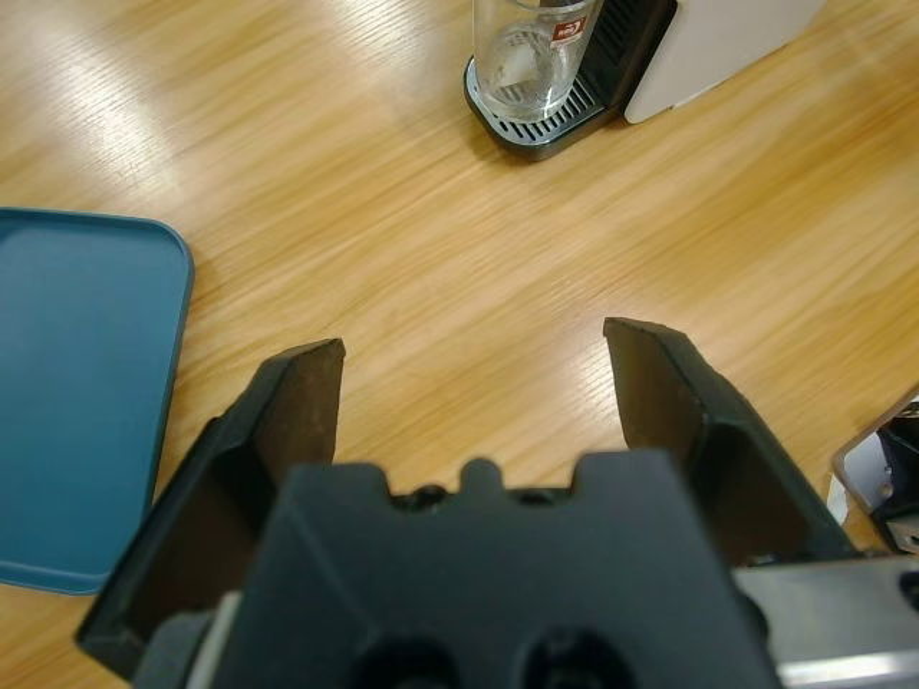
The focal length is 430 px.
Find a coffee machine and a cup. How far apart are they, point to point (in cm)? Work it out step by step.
Coffee machine: pixel (655, 53), depth ≈ 24.9 cm
Cup: pixel (532, 43), depth ≈ 22.1 cm
Difference across the image ≈ 7.9 cm
Depth difference = 24.9 − 22.1 = 2.8 cm
Total distance = √(difference across the image² + depth difference²) = √(7.9² + 2.8²) = 8.4 cm
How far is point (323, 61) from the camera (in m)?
0.313
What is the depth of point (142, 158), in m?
0.297
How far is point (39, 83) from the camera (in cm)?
30.0
